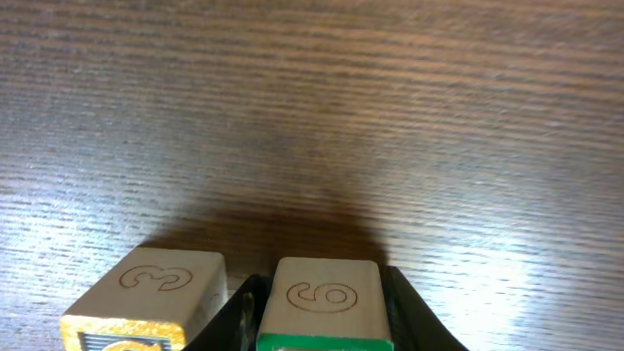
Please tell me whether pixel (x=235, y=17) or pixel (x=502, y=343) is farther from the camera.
Pixel (x=502, y=343)
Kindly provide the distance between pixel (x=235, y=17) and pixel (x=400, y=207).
~6.6 centimeters
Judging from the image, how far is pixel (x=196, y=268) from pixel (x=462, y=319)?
~8.4 centimeters
